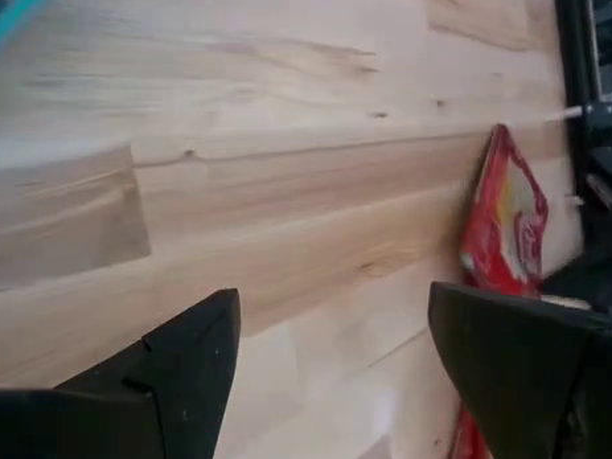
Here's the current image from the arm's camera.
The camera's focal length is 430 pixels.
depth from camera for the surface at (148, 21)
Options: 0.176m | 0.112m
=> 0.176m
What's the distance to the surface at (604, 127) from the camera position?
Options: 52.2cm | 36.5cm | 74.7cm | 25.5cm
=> 52.2cm
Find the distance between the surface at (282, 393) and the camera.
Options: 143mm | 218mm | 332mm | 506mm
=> 218mm
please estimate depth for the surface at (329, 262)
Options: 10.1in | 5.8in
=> 10.1in
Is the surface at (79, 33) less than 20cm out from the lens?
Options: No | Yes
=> Yes
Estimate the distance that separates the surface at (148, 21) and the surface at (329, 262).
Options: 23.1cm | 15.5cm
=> 15.5cm
